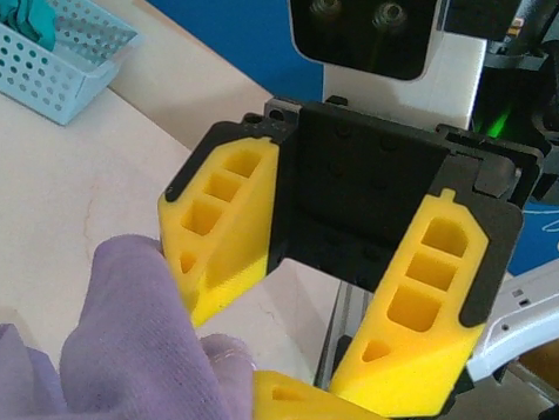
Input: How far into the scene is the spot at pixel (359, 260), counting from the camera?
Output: Its depth is about 17.9 centimeters.
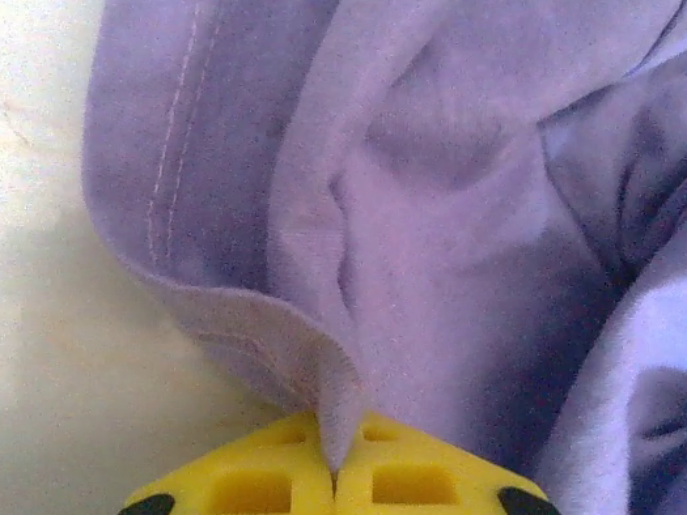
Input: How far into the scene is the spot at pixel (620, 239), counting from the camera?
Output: Its depth is about 12.0 centimeters.
